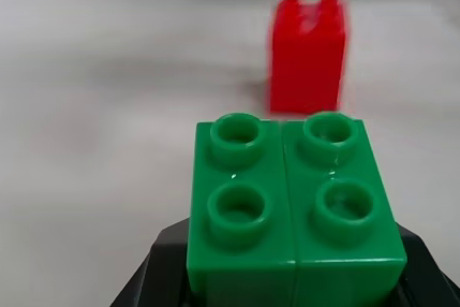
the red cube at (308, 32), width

2.9cm.

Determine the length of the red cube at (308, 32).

4.5cm.

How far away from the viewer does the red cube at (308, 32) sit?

16.5cm.

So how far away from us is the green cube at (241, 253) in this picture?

6.5cm.

